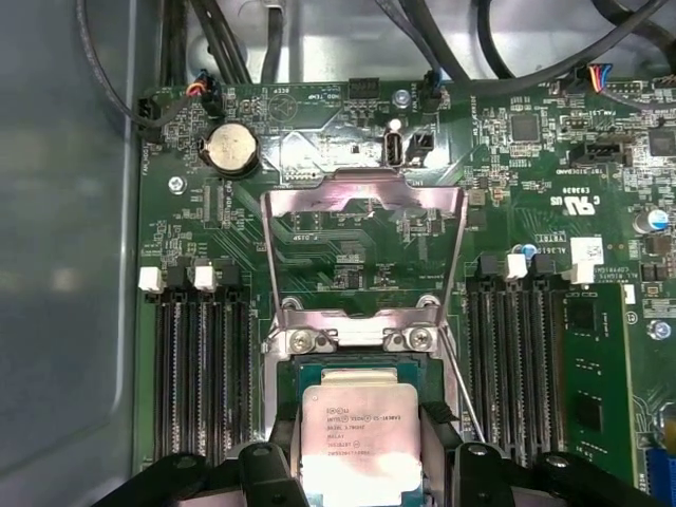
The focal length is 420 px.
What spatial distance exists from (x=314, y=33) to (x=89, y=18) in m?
0.094

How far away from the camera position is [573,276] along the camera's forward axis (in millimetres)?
152

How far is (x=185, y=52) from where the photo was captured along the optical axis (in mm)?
197

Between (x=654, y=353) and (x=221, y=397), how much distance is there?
174 mm

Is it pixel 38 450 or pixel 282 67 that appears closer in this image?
pixel 38 450

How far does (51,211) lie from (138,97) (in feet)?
0.231

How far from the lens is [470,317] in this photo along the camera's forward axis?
16.7 centimetres

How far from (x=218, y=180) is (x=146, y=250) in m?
0.041

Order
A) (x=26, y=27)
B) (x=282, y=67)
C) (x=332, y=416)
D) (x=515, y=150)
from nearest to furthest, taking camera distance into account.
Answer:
(x=26, y=27), (x=332, y=416), (x=515, y=150), (x=282, y=67)

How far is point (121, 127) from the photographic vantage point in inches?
6.55

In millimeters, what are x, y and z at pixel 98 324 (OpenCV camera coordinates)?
(-84, 24, 148)

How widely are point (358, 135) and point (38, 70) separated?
0.365ft

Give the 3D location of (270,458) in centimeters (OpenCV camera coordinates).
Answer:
(-1.6, 5.1, 10.7)

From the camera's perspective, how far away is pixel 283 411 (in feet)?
0.487

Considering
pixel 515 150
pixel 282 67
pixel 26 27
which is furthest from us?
pixel 282 67

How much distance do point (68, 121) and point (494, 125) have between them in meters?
0.160

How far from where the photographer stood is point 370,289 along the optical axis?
0.556ft

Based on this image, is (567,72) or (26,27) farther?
(567,72)

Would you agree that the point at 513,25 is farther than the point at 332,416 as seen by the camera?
Yes

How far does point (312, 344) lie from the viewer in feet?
0.531

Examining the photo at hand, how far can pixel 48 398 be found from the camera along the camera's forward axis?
0.121 metres

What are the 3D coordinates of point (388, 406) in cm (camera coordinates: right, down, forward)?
(1.9, 5.4, 15.3)

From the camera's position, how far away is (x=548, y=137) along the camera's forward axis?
17.6 cm
